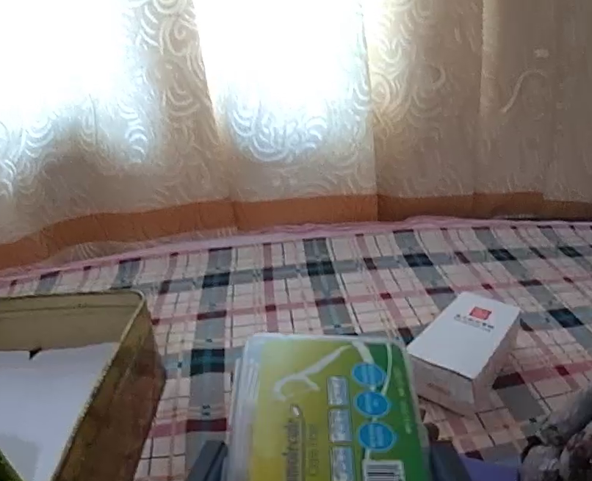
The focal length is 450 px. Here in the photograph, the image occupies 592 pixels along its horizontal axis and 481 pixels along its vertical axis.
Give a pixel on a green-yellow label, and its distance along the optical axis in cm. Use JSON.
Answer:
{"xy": [336, 460], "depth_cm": 9.6}

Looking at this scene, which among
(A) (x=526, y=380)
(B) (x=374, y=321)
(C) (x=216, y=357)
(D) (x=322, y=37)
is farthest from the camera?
(D) (x=322, y=37)

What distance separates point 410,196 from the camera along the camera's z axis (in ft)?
1.494

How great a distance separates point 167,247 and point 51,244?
0.140m

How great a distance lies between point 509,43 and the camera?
1.269 ft

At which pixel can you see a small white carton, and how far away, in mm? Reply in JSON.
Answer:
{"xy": [463, 355], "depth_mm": 208}

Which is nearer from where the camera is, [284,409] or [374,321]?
[284,409]

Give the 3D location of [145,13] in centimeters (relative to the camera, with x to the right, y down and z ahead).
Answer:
(-12.8, -20.0, 33.6)

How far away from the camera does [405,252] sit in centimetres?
38.7

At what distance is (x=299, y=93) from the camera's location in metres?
0.395

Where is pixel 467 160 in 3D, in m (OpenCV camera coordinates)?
(0.176, -0.090, 0.444)

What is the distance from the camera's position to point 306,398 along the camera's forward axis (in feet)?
0.370

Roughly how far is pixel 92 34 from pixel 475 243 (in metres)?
0.403

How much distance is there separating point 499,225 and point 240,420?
405mm

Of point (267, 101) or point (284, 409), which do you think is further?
point (267, 101)

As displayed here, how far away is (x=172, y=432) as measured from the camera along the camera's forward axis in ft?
0.667

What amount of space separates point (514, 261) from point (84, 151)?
41.7 cm

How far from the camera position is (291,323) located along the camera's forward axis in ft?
0.956

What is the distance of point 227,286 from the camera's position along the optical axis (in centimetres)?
34.5
